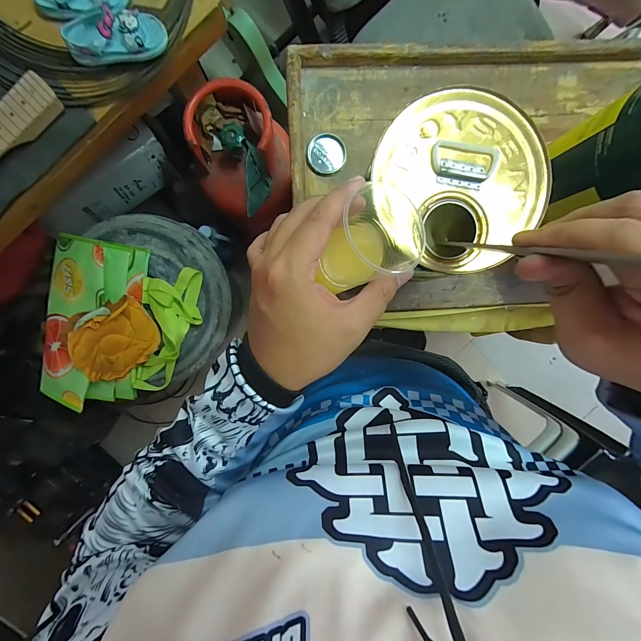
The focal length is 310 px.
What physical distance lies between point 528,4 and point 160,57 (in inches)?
37.24

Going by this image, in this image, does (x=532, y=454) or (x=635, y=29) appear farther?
(x=635, y=29)

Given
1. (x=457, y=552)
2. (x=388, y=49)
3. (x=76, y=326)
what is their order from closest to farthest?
(x=457, y=552), (x=388, y=49), (x=76, y=326)

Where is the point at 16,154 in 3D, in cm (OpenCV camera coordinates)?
(-52.5, -28.6, 51.8)

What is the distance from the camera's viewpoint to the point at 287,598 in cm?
14.1

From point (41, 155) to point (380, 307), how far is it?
0.694 meters

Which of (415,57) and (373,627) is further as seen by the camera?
(415,57)

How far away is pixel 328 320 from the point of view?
19.1cm

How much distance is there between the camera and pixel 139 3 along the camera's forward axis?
0.532m

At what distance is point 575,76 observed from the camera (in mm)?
482

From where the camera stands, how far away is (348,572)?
5.86 inches

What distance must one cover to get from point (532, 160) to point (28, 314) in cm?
121.2

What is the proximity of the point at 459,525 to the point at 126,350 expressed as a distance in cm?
76.7

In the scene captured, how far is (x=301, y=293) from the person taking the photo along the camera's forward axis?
179 mm

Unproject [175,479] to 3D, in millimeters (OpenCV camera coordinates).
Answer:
(-109, 120, 226)

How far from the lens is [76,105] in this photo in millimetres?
543

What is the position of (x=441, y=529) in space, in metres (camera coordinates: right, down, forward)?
(0.066, 0.115, 0.168)

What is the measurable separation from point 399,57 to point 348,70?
0.240ft

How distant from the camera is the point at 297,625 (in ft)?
0.440

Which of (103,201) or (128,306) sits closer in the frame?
(128,306)

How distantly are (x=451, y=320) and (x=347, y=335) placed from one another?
1.354 ft

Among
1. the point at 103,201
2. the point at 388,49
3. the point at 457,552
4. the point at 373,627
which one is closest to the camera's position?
the point at 373,627

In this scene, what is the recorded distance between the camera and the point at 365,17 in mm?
812
